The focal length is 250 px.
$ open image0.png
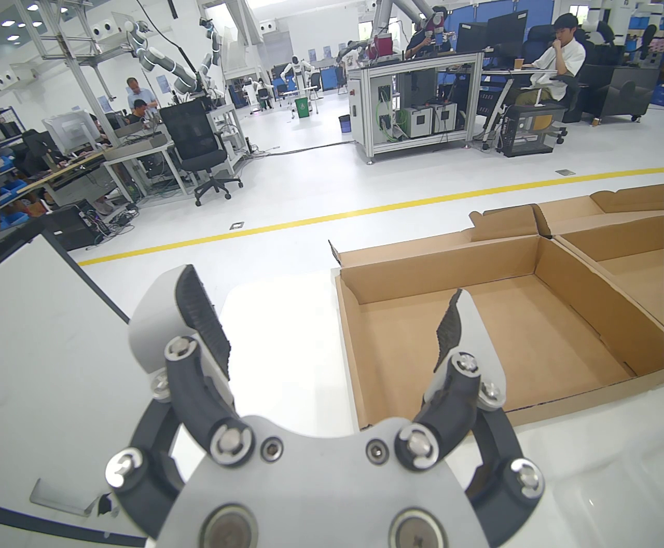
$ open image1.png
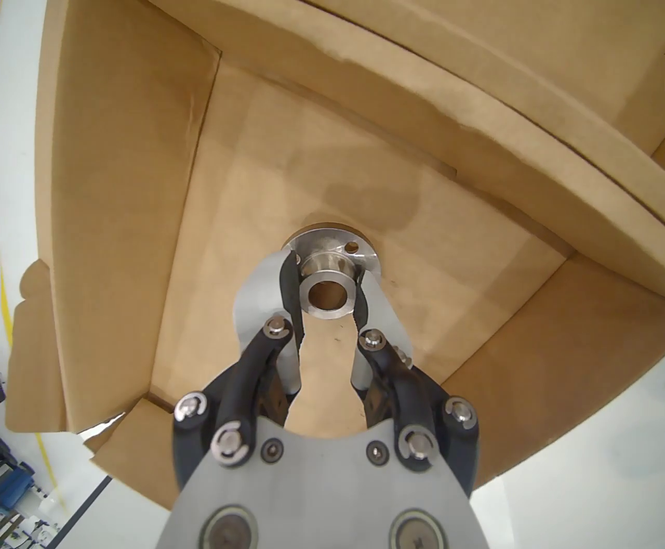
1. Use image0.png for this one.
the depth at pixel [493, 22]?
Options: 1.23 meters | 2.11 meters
2.11 meters
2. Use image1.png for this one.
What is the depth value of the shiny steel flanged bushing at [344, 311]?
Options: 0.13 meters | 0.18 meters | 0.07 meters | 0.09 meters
0.13 meters
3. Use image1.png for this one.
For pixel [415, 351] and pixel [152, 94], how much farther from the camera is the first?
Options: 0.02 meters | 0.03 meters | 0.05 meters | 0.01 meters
0.05 meters
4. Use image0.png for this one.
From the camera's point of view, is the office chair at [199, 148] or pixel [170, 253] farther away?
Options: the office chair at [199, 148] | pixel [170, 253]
the office chair at [199, 148]
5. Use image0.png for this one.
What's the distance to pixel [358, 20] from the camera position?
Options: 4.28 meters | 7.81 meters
4.28 meters
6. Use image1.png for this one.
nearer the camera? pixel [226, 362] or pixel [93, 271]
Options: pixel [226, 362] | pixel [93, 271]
pixel [93, 271]
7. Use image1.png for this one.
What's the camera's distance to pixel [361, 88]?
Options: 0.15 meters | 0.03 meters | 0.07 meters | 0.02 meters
0.07 meters
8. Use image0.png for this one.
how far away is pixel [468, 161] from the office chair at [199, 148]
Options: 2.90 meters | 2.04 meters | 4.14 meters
2.90 meters
